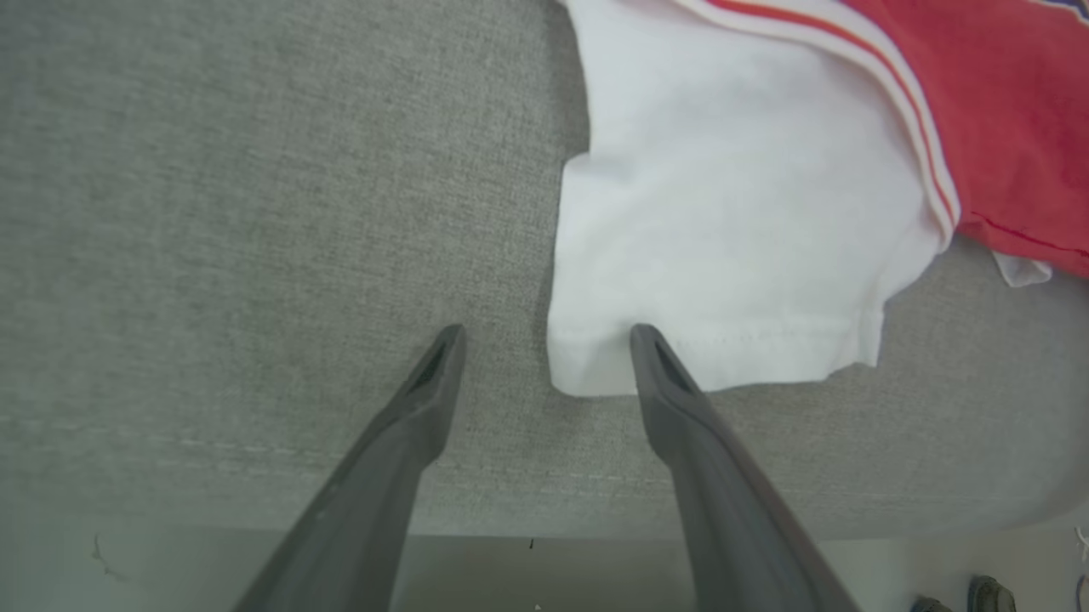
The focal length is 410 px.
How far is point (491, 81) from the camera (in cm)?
9.6
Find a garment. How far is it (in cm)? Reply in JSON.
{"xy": [754, 211], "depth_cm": 11.2}
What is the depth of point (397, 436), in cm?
7.0
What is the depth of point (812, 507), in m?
0.143
